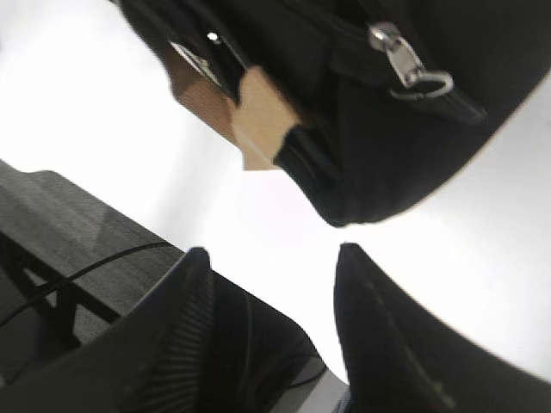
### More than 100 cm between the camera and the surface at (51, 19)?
no

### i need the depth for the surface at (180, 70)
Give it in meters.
roughly 0.306 m

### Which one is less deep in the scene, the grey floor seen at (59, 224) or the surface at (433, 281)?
the surface at (433, 281)

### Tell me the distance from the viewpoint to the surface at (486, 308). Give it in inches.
roughly 11.8 in

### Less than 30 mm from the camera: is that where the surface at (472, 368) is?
no

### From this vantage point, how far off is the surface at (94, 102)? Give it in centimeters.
roughly 46.5 cm

